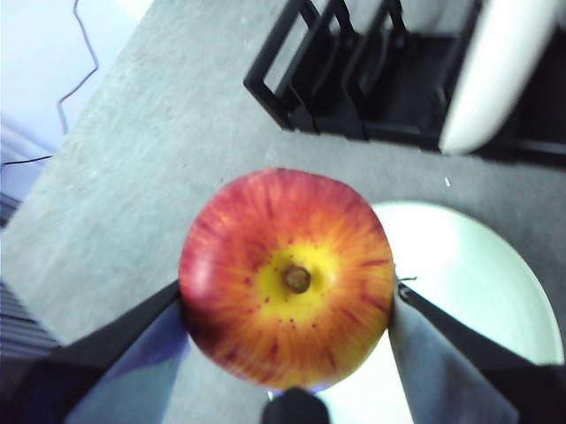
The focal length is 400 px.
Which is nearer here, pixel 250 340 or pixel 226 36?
pixel 250 340

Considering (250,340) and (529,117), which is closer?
(250,340)

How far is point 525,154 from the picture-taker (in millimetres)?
293

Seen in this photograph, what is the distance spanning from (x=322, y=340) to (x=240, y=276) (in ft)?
0.09

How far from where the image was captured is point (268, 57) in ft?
1.28

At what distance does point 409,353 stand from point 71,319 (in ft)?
1.61

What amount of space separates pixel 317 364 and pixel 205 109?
47.7 centimetres

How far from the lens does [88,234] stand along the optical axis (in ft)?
1.79

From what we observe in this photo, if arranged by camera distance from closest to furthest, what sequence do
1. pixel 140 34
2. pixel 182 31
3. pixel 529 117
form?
pixel 529 117
pixel 182 31
pixel 140 34

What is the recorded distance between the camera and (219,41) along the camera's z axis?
586 mm

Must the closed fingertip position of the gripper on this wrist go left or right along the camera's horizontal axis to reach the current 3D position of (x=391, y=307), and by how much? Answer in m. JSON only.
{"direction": "right", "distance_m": 0.030}

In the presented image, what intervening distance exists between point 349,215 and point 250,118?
39.1 centimetres

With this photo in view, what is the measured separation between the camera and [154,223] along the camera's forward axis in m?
0.49

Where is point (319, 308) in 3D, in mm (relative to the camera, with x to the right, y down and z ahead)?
(8, 27, 108)

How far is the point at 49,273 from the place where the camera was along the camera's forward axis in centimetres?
55.2

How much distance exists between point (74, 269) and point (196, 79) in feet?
1.02

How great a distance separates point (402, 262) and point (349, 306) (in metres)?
0.22

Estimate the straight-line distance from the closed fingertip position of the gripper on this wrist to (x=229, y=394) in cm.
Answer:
25.3

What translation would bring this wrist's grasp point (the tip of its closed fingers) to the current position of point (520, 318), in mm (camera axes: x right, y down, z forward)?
(146, 43, 121)

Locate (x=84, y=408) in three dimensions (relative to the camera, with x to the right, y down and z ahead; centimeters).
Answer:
(-3.7, 3.5, 7.1)

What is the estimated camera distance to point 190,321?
4.47 inches

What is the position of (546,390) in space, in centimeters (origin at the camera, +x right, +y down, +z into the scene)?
(4.0, 2.8, 6.3)

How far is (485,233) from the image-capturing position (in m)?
0.28

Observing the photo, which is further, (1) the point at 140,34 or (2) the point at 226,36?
(1) the point at 140,34

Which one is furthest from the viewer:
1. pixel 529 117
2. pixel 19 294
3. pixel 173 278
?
pixel 19 294

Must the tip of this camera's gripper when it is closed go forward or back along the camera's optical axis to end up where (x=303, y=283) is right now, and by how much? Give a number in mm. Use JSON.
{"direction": "back", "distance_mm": 24}

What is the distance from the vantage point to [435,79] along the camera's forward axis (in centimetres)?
36.6
